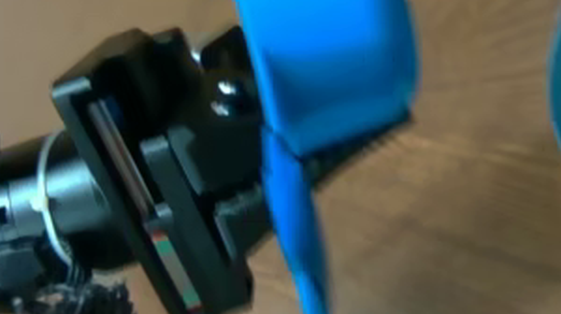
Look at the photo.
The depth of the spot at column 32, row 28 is 837 millimeters.
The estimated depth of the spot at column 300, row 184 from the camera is 152 millimeters.
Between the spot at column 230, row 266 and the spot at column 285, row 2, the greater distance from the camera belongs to the spot at column 230, row 266.
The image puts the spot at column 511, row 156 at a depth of 415 millimeters.
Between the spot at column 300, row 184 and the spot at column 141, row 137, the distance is 70 millimeters.
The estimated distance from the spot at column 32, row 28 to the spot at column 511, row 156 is 668 millimeters.
